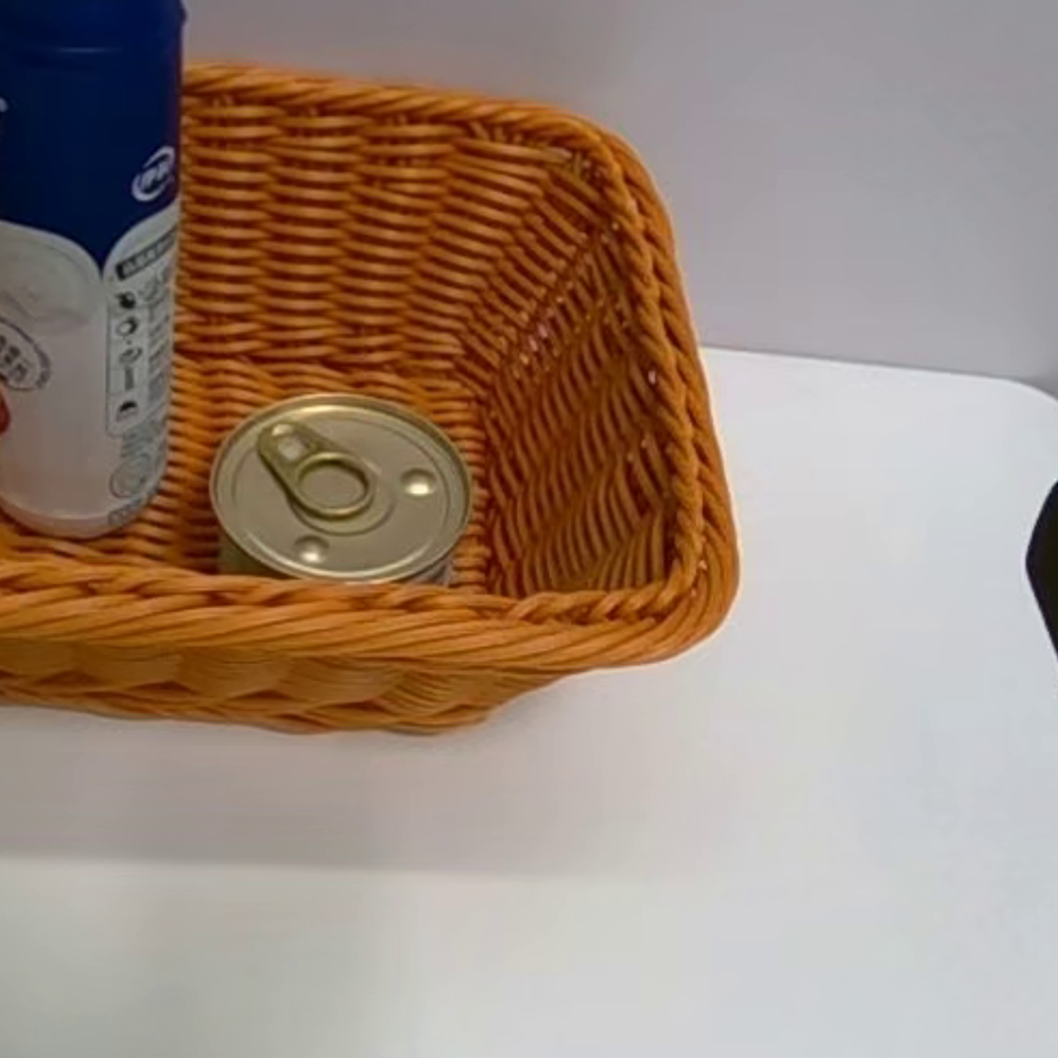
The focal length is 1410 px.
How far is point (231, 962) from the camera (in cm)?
33.5
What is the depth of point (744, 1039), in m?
0.342
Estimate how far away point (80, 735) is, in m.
0.369
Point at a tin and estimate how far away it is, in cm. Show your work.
Pixel: (337, 475)
Endpoints: (212, 489), (470, 489)
Size in pixels = 470 - 212 = 258 px
Actual size ~ 6.6 cm
Distance = focal length * actual size / size in pixels = 1410 * 6.6 / 258 = 36.1 cm
